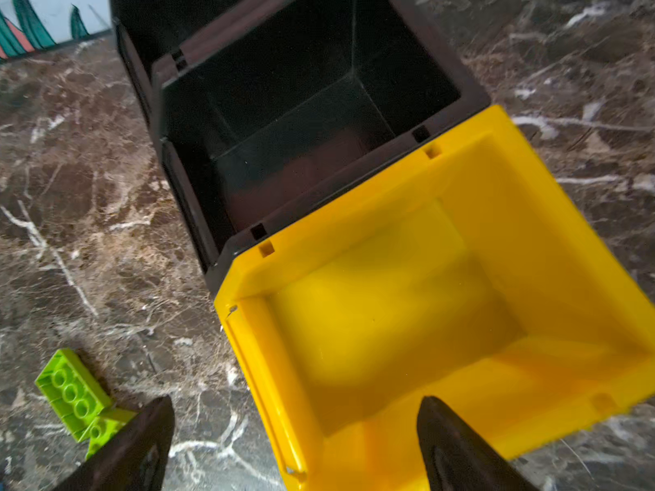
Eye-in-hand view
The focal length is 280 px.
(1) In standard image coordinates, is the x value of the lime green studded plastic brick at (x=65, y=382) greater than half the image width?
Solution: No
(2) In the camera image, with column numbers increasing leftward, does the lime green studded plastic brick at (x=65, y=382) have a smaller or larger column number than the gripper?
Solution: Larger
